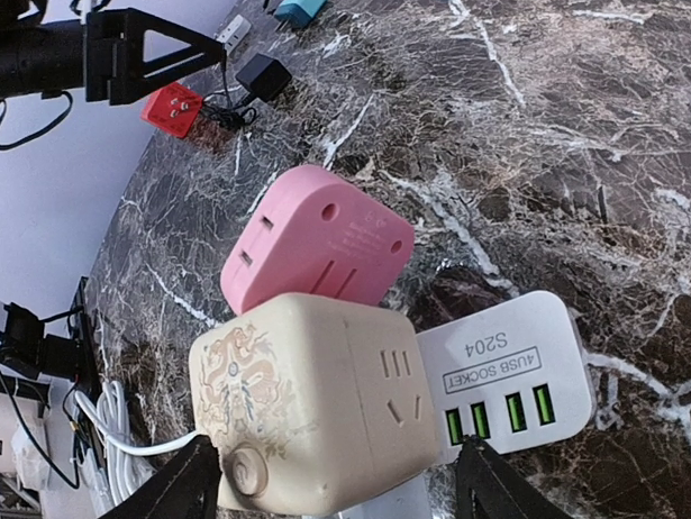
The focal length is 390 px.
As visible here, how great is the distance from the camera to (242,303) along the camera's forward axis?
0.368 ft

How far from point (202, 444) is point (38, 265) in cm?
72.5

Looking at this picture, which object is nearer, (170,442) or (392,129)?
(392,129)

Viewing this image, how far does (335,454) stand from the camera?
0.256ft

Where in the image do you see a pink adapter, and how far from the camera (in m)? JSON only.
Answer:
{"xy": [317, 242], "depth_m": 0.117}

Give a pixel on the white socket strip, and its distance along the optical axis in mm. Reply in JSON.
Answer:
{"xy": [506, 374], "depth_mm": 112}

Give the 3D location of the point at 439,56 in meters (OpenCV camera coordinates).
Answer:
(0.059, -0.127, 0.214)

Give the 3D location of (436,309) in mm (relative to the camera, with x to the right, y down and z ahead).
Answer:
(41, 22, 169)

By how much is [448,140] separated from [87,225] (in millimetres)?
671

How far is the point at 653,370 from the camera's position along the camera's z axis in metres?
0.103

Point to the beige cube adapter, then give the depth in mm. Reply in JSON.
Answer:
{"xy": [314, 402], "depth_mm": 82}

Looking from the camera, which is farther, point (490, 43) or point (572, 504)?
point (490, 43)

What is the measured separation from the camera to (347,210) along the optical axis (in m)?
0.118

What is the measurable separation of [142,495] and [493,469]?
7.6 cm

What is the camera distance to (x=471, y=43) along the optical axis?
201 mm

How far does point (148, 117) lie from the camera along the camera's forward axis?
16.26 inches

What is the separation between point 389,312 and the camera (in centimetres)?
12.2

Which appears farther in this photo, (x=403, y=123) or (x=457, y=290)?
(x=403, y=123)

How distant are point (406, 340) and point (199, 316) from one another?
0.723 ft

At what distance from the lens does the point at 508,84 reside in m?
0.177
